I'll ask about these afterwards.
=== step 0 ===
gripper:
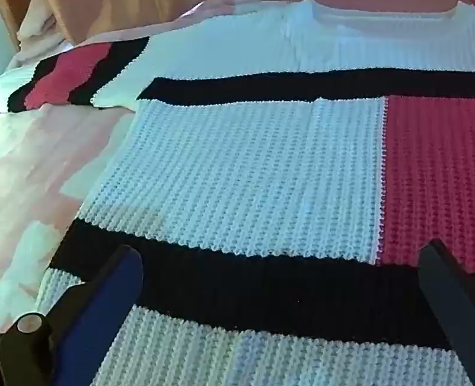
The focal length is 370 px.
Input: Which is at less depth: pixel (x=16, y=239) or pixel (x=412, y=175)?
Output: Pixel (x=412, y=175).
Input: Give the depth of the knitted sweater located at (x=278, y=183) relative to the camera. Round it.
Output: 23 cm.
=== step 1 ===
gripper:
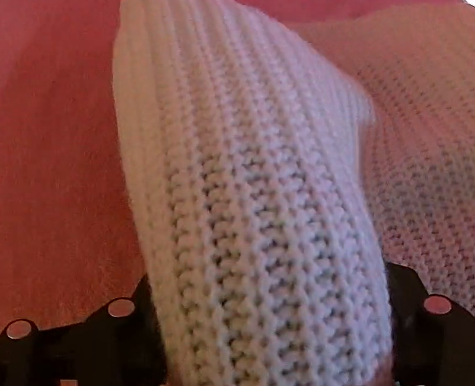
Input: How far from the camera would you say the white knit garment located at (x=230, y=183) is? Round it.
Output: 9 cm.
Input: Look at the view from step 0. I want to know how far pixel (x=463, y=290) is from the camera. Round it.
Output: 8 cm.
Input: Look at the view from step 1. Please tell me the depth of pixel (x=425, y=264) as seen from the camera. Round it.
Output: 12 cm.
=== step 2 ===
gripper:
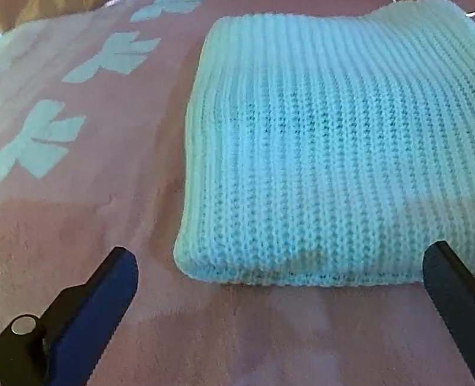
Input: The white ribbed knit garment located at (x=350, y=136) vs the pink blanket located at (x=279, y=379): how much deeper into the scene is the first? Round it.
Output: 4 cm.
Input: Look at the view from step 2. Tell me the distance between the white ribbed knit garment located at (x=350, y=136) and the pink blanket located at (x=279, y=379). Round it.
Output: 13 cm.
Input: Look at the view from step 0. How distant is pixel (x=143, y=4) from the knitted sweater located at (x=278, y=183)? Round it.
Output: 39 cm.
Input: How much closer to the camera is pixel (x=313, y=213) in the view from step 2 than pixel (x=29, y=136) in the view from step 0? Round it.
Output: 19 cm.
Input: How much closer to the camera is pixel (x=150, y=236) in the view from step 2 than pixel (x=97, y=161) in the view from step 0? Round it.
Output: 10 cm.
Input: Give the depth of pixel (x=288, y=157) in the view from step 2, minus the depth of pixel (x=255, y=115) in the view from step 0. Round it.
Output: -9 cm.
